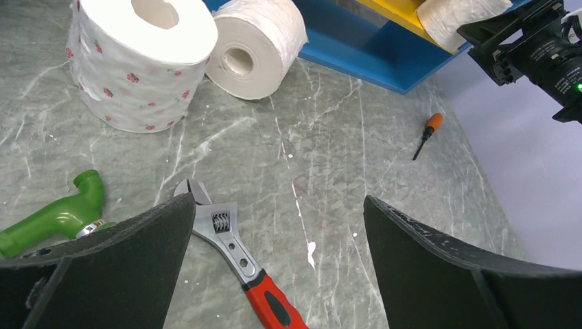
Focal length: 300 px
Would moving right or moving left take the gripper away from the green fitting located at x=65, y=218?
right

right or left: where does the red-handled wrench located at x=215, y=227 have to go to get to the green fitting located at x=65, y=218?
left

